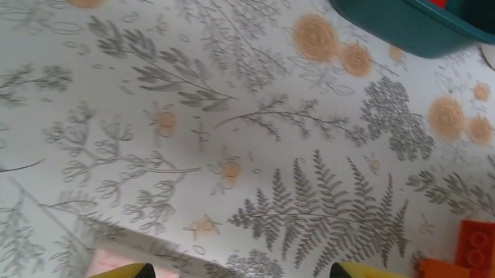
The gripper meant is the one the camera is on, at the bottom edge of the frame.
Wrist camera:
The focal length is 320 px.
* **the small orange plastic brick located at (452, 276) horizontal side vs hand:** right
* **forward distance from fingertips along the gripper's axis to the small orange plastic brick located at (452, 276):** 11.6cm
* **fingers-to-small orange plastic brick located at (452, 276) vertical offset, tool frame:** down: 12.0cm
